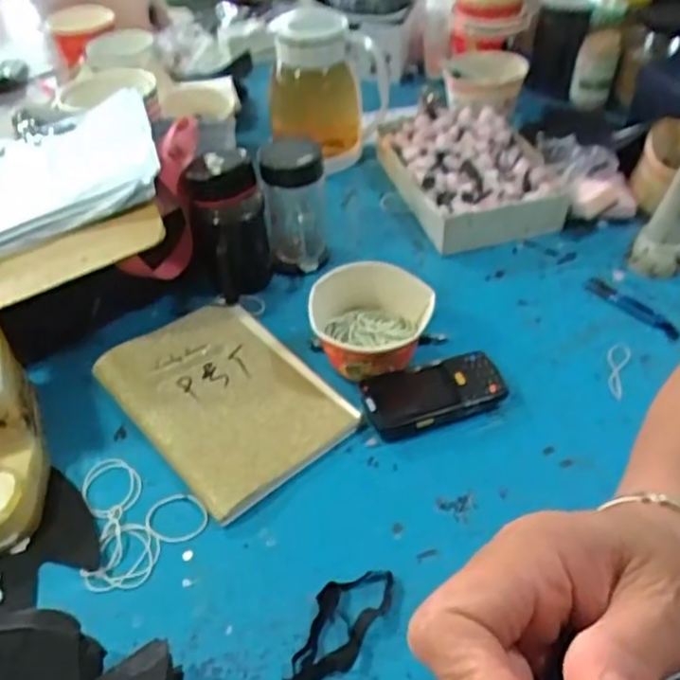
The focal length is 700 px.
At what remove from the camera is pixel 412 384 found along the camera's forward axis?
0.73 metres

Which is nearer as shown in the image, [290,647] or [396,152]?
[290,647]

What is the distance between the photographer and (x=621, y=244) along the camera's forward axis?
0.94m

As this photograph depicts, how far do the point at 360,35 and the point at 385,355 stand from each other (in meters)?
0.66

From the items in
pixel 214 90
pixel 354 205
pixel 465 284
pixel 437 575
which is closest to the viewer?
pixel 437 575

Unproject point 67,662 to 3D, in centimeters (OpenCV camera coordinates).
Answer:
(-18.8, 22.2, 48.4)

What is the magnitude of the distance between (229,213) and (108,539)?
0.38 m

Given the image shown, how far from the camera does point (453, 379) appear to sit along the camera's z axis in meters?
0.74

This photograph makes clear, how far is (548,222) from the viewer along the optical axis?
3.153ft

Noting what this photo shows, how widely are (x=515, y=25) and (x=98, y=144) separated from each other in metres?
0.77

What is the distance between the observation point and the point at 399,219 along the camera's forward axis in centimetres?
100.9

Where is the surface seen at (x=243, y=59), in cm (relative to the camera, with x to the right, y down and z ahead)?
(-21.5, -62.7, 156.7)

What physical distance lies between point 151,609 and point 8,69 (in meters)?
1.32

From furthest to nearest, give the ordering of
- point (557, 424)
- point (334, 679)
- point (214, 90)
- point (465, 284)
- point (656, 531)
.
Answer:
point (214, 90) > point (465, 284) > point (557, 424) > point (334, 679) > point (656, 531)

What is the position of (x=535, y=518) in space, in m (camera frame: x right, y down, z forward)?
(0.056, 0.051, 0.202)

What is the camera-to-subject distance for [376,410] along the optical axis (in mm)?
709

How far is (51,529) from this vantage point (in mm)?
654

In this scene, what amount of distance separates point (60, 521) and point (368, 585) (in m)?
0.30

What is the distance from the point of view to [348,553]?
0.62m

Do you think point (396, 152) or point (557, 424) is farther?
point (396, 152)

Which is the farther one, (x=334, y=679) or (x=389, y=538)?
(x=389, y=538)

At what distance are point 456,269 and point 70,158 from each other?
0.53 metres

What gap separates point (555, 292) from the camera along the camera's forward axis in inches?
34.61
